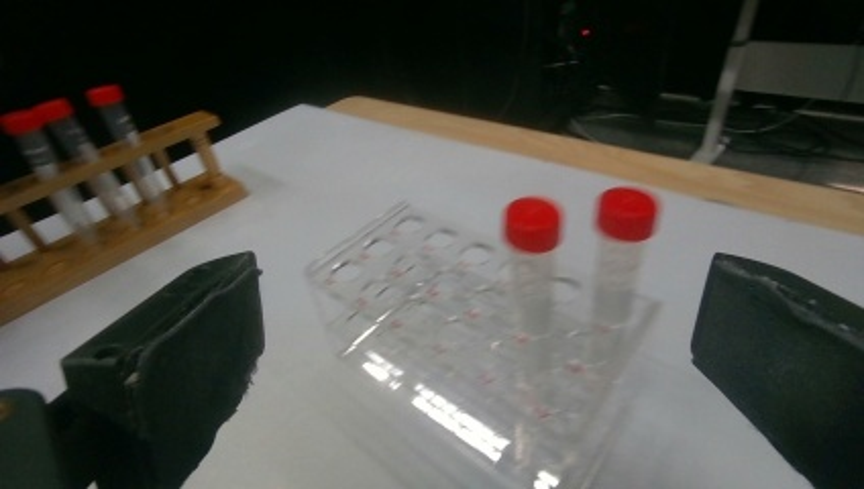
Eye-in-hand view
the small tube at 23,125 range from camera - 31.4cm
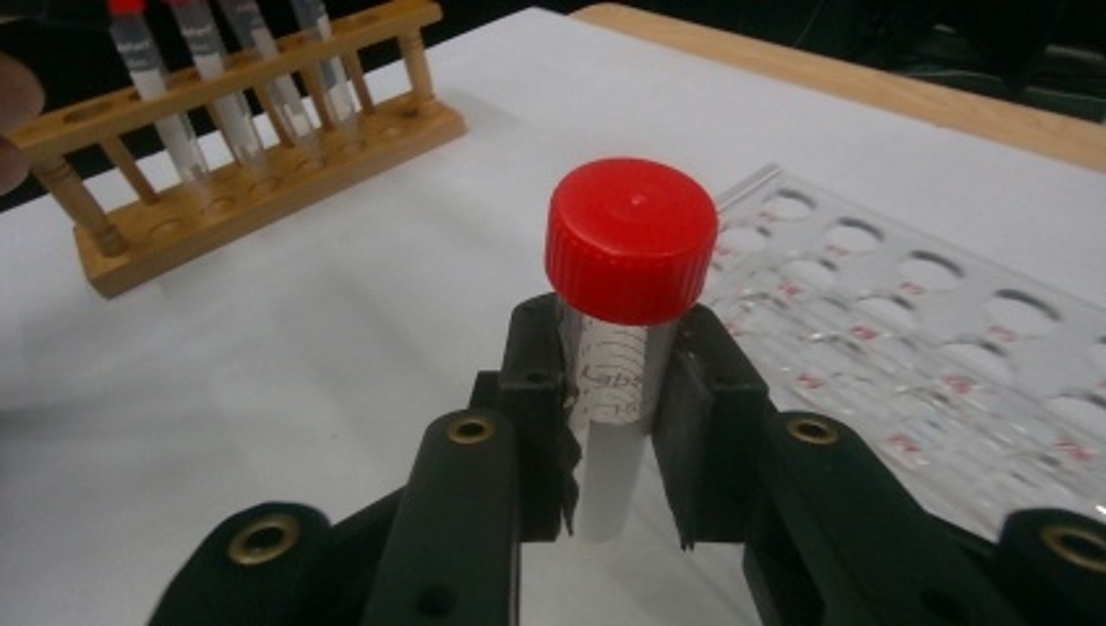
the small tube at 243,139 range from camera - 33.2cm
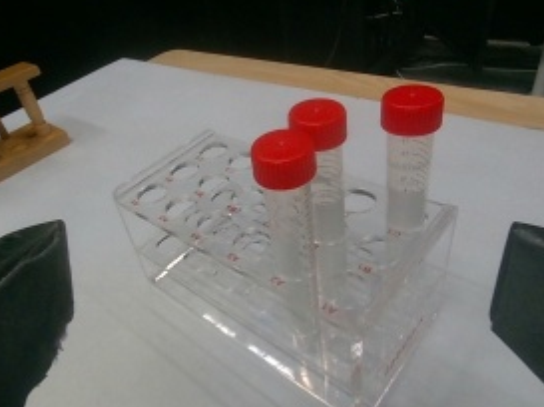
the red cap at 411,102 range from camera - 14.6cm
